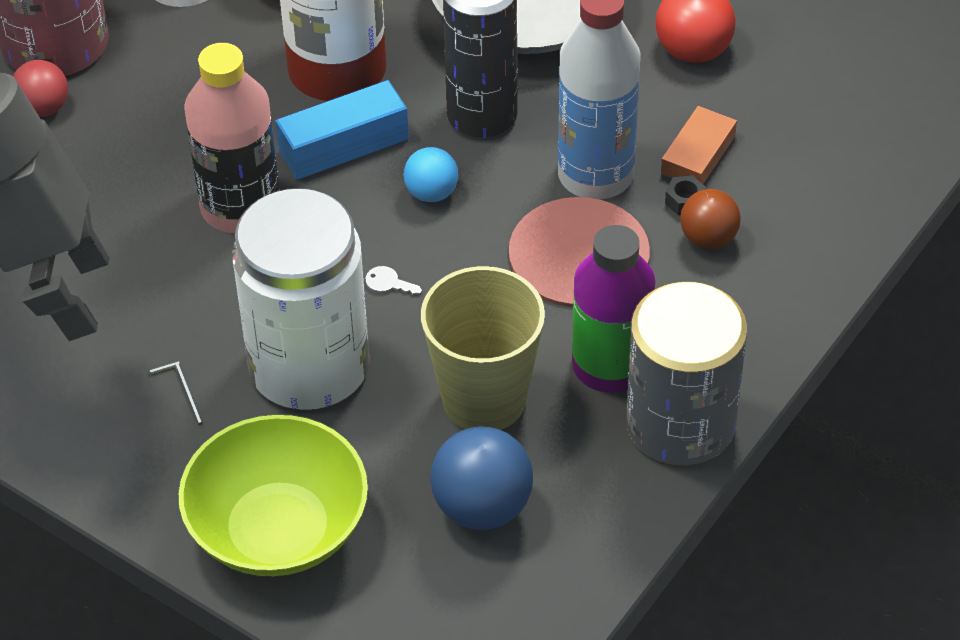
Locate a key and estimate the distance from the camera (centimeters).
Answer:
(388, 282), 170.8 centimeters

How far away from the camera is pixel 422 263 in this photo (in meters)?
1.724

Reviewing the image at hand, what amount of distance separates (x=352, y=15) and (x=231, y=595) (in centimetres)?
45.8

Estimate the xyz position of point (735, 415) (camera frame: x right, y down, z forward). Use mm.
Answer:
(169, 63, 1598)

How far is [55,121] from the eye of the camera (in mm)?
1817

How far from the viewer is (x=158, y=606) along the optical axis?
7.733ft

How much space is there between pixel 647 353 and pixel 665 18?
379 millimetres

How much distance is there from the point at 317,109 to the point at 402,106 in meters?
0.062

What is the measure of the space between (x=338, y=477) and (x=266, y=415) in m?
0.086

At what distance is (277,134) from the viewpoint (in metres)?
1.777

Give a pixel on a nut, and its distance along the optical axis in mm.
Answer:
(680, 188), 1758 mm

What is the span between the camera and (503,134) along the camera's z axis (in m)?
1.802

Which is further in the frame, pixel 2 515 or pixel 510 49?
pixel 2 515

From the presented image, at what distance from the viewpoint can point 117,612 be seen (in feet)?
7.721

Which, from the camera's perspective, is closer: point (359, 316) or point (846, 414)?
point (359, 316)

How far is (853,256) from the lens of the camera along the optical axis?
5.651 feet

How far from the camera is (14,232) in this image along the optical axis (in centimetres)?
147.6

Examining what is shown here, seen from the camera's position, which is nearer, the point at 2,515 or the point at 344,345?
the point at 344,345

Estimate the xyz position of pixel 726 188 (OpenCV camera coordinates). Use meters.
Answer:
(0.181, -0.096, 1.765)
